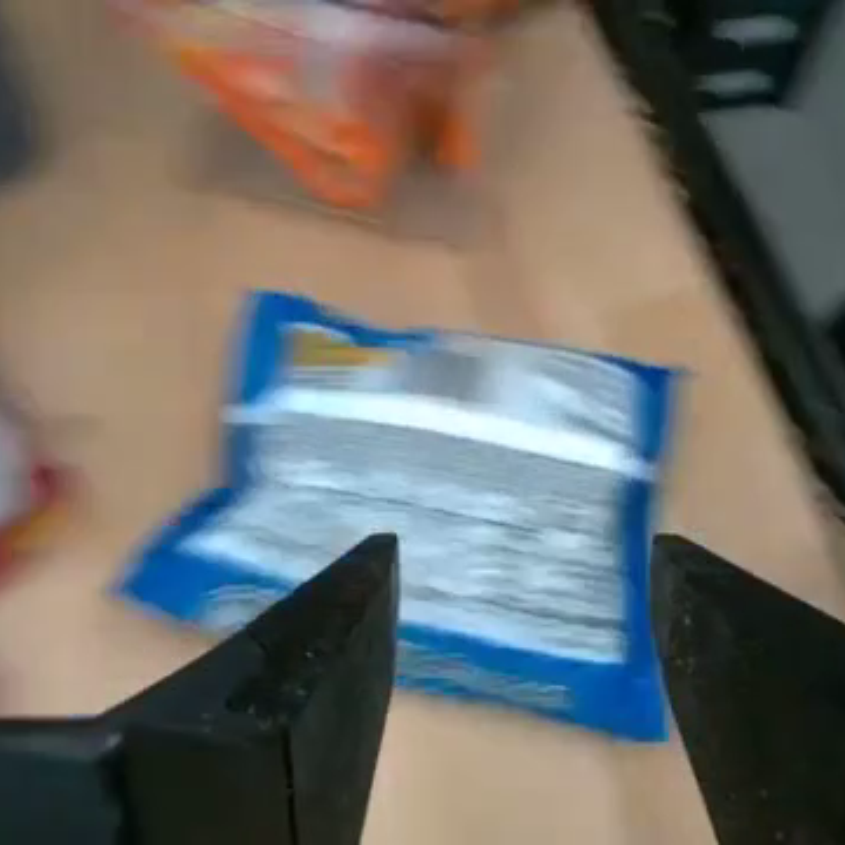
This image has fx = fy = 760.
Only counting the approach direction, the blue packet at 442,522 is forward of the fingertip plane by 0.096 metres.
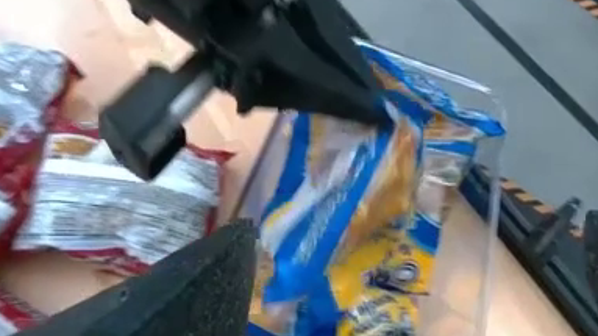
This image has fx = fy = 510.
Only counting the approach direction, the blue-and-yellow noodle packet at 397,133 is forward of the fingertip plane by 0.141 metres.
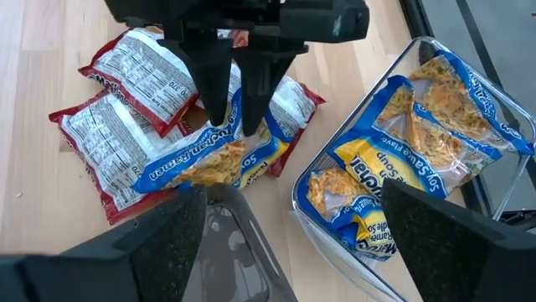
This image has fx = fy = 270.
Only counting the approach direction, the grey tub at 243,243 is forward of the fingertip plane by 0.143 metres.
